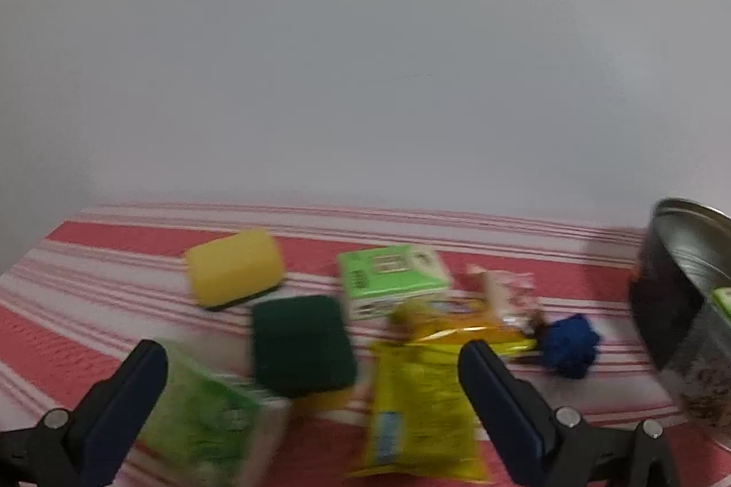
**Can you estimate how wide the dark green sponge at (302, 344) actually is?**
54 millimetres

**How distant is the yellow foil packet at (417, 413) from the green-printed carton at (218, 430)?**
91 millimetres

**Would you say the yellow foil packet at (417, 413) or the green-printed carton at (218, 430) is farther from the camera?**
the yellow foil packet

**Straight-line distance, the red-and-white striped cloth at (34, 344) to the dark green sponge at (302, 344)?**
225 millimetres

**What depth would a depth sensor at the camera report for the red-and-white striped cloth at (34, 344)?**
212 millimetres

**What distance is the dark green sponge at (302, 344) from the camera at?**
179 millimetres

